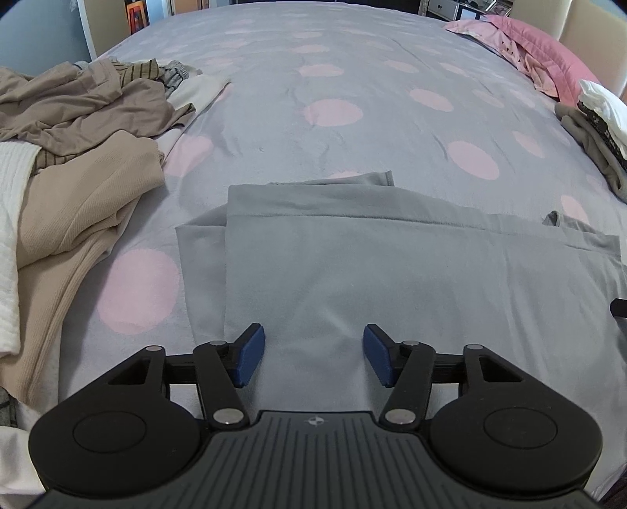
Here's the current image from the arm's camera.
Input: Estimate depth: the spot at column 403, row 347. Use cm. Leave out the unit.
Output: 10.2
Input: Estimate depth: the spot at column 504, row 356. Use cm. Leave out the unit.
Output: 17.0
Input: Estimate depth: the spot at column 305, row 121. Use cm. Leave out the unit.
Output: 30.7
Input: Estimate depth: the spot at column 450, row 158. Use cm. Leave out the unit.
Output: 29.1
